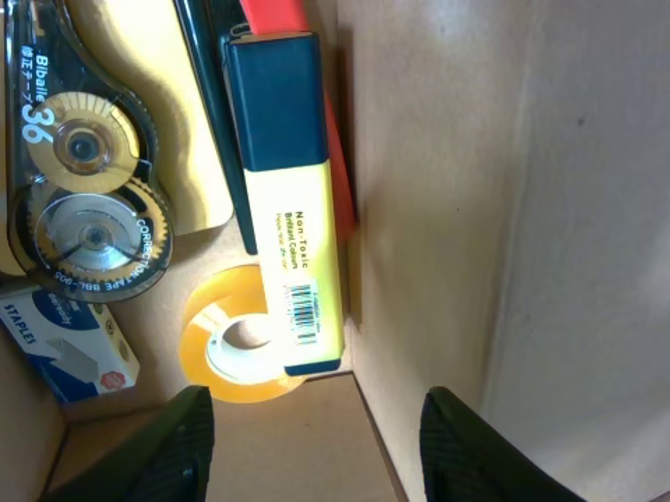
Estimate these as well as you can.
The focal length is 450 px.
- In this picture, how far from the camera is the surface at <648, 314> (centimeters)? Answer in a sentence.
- The estimated depth of the surface at <648, 314> from the camera is 10.4 cm.
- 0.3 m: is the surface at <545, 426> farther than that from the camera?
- No.
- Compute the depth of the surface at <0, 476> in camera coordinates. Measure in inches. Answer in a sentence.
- The camera sees the surface at <0, 476> at a depth of 5.5 in.
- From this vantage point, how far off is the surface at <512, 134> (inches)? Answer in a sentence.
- The surface at <512, 134> appears at a camera distance of 2.8 in.
